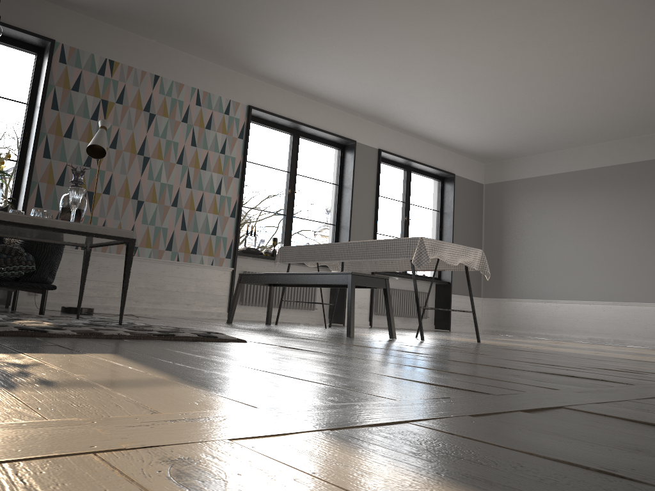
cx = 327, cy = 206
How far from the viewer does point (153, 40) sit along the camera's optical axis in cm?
631

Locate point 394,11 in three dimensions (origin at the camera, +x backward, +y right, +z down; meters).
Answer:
(-5.36, 0.64, -1.85)

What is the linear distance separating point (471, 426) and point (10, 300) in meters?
5.31

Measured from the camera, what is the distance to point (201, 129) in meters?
6.60

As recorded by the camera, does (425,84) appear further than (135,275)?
Yes

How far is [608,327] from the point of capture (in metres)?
8.12

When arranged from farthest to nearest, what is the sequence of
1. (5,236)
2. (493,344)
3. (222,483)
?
(493,344)
(5,236)
(222,483)

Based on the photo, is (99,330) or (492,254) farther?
(492,254)

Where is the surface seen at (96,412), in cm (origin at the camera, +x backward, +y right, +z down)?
(-78, -32, 28)

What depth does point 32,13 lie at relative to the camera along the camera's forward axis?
553 cm

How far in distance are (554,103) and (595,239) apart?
2.44 metres

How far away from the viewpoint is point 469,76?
6.65 m

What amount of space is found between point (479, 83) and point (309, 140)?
2.42 m

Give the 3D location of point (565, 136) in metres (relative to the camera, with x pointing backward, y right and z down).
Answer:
(-8.48, 3.56, -1.05)

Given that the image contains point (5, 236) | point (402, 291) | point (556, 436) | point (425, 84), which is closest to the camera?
point (556, 436)

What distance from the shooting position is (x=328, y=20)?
5598 millimetres

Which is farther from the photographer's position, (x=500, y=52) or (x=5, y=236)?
(x=500, y=52)

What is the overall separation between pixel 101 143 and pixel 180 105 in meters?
1.82

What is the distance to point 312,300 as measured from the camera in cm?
764

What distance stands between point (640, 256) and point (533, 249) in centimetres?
165

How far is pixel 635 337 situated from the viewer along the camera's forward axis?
782cm

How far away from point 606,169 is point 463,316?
10.5 ft

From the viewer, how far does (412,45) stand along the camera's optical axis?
598cm
